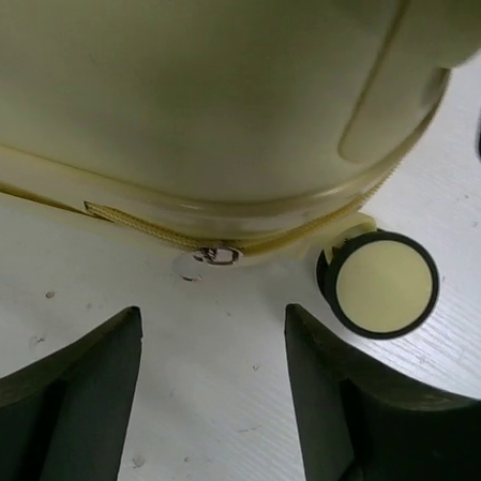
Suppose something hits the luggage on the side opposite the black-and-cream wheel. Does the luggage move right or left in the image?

right

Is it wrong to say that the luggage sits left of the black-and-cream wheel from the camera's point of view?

no

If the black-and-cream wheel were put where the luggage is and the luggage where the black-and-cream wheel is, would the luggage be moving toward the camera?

no

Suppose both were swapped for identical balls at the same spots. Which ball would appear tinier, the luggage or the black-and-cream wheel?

the black-and-cream wheel

